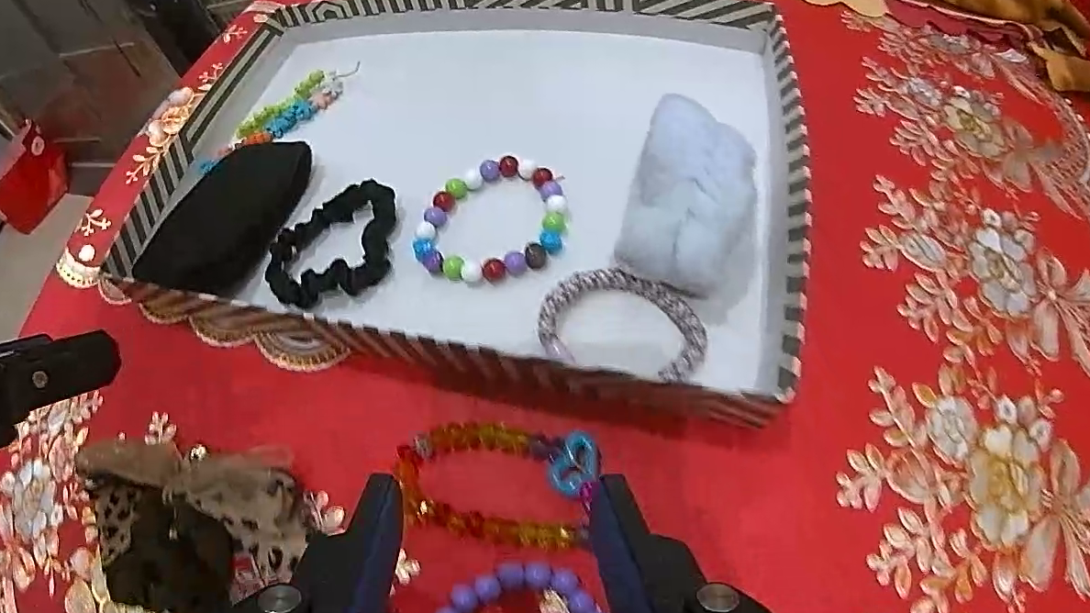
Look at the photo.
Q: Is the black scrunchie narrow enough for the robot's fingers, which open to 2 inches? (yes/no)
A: no
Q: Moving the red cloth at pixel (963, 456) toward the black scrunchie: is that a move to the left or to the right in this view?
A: left
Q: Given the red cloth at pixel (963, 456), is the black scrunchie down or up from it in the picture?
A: up
